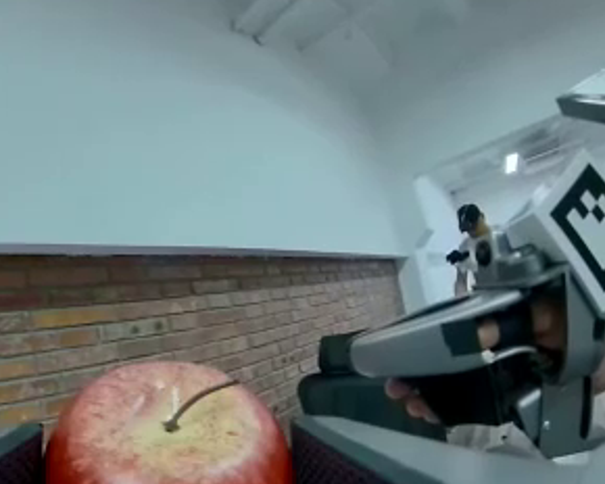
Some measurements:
How much distance separates the camera from point (418, 409), in millimeters?
Answer: 222 millimetres
Tell me how far into the scene point (376, 299) sits, measured from the camera. Give it in millimeters.
Answer: 2424 millimetres
What's the as-the-crow-flies distance from point (376, 299) to point (207, 222), in millimeters?
Answer: 1727 millimetres
